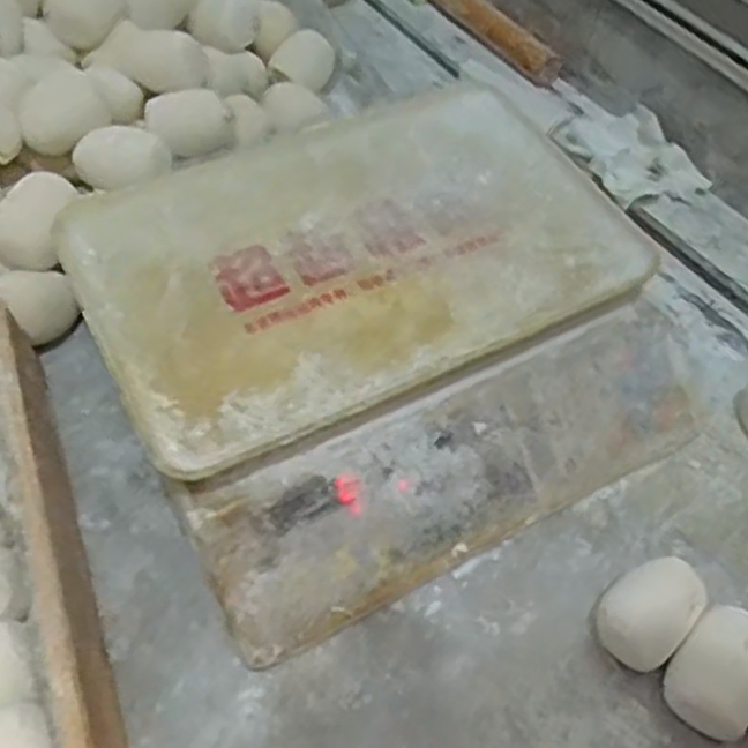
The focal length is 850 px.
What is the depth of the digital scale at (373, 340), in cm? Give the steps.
Edge pixels: (149, 458), (637, 226)
Real size ≈ 36.3 cm
Size in the image = √((637 − 149)² + (458 − 226)²) = 540 px
Distance from the camera = focal length × real size / size in the image = 850 × 36.3 / 540 = 57.1 cm
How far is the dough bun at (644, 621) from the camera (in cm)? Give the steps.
Edge pixels: (687, 562), (611, 655)
Real size ≈ 6.9 cm
Size in the image = √((687 − 611)² + (655 − 562)²) = 120 px
Distance from the camera = focal length × real size / size in the image = 850 × 6.9 / 120 = 48.9 cm
